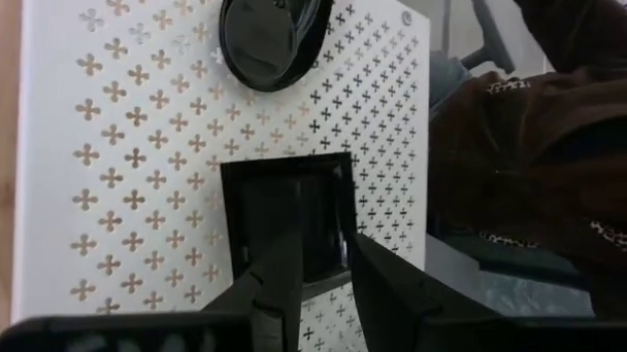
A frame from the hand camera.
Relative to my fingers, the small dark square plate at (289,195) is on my left.
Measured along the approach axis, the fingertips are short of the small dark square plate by 4.8 centimetres.
